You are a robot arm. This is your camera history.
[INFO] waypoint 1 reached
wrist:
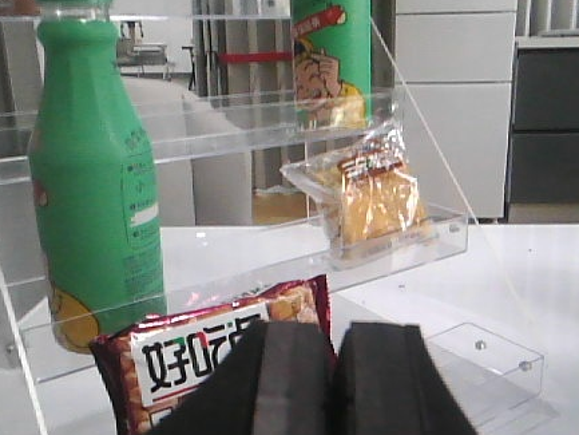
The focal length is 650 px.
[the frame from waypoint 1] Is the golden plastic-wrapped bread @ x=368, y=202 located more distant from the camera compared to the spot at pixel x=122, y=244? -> yes
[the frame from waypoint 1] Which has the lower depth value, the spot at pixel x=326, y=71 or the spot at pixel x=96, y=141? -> spot at pixel x=96, y=141
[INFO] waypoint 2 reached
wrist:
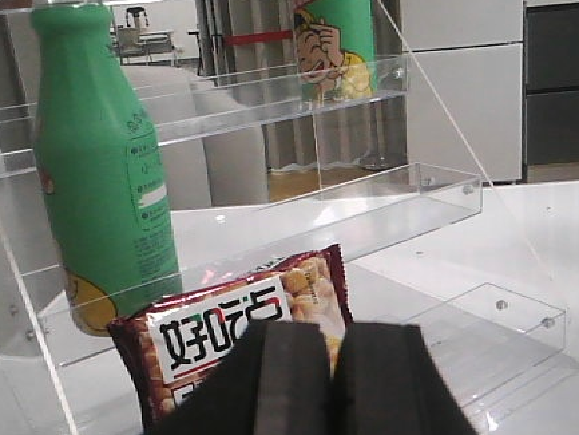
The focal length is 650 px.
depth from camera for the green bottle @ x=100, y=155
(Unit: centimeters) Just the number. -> 35.2
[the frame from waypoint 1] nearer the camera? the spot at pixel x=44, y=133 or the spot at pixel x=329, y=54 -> spot at pixel x=44, y=133
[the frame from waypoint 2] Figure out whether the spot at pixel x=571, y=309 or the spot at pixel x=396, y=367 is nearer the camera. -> spot at pixel x=396, y=367
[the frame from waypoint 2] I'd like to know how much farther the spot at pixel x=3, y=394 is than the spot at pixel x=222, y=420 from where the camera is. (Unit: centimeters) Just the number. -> 45.0
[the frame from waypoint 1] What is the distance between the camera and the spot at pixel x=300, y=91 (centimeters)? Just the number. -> 53.9
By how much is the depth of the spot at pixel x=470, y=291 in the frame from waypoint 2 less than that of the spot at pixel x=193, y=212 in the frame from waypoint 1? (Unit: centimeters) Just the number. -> 103.1
